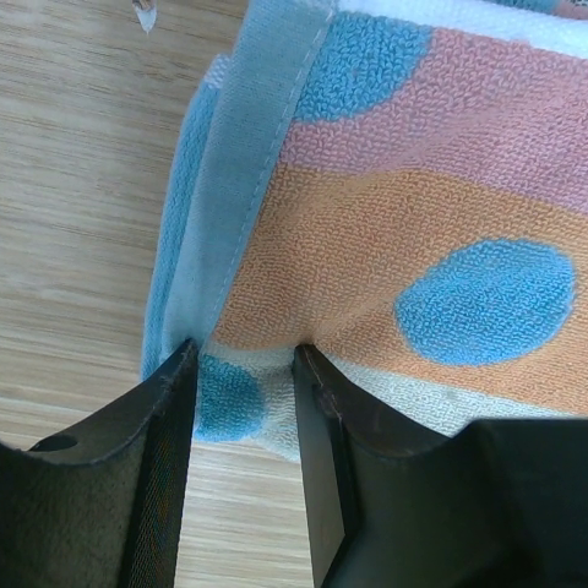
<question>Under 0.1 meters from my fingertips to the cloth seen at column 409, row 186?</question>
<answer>yes</answer>
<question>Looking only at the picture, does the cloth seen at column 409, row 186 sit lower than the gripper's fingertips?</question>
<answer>no</answer>
